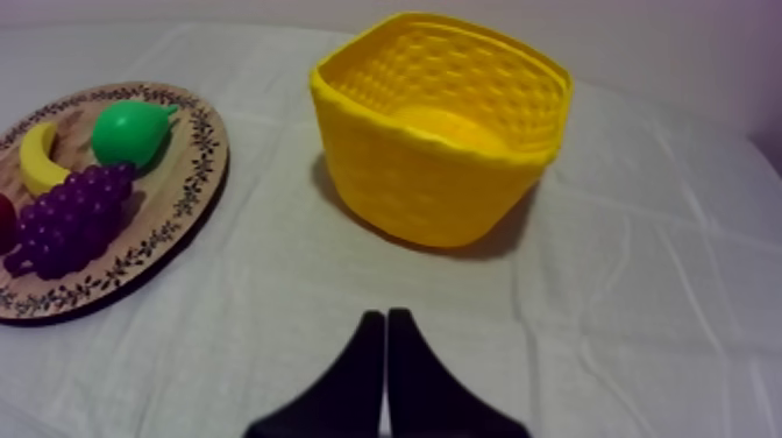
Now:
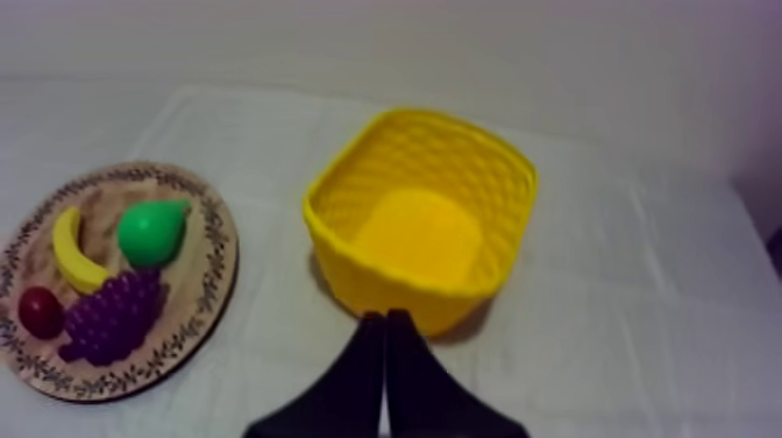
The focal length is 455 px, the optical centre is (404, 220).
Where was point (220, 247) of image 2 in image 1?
[208, 152]
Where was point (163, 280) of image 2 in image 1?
[138, 187]
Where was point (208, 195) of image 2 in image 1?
[200, 107]
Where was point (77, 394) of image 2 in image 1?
[18, 312]
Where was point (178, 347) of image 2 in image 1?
[146, 254]
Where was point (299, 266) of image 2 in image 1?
[300, 176]
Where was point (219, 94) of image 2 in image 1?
[217, 31]
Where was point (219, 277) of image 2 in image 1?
[204, 180]
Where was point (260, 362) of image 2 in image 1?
[246, 275]
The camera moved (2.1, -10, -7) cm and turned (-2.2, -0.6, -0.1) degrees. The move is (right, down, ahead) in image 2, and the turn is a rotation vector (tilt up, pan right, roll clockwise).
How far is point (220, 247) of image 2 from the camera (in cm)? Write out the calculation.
Same point in image 1: (208, 152)
Lens distortion: too large to triangulate
Depth: about 43.4 cm
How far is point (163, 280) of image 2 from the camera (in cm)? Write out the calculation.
Same point in image 1: (138, 187)
Lens distortion: too large to triangulate
Depth: about 40.9 cm
